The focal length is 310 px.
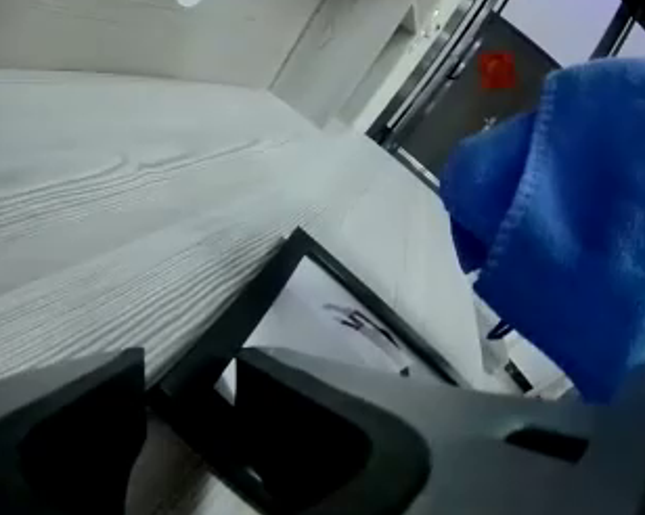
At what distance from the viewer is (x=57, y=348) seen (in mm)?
79

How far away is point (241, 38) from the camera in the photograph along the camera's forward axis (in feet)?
1.182

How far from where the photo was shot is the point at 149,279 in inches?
4.85

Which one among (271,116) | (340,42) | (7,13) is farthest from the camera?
(340,42)

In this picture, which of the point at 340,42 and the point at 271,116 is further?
the point at 340,42

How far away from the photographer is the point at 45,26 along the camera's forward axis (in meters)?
0.128

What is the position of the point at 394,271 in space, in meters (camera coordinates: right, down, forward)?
(0.066, 0.013, 0.311)

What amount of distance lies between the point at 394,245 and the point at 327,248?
12.8 centimetres

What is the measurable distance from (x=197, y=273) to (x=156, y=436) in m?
0.076

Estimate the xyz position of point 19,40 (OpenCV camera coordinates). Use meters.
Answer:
(-0.202, -0.155, 0.119)

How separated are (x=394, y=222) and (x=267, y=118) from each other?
21.4 cm

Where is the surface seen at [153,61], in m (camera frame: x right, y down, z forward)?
(-0.164, -0.208, 0.258)

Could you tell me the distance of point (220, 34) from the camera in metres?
0.318

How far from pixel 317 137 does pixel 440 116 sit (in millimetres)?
2327

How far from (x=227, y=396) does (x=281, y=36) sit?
0.517 metres

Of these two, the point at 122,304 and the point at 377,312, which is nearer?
the point at 122,304

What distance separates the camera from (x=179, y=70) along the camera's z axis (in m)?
0.302

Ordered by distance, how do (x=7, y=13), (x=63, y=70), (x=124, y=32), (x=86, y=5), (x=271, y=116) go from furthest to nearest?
(x=271, y=116)
(x=124, y=32)
(x=63, y=70)
(x=86, y=5)
(x=7, y=13)

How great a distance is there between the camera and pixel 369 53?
1.543 feet

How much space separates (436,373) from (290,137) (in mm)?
309

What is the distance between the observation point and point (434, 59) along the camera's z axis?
2130mm

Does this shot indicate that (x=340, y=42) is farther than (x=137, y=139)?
Yes

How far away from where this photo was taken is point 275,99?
517 mm
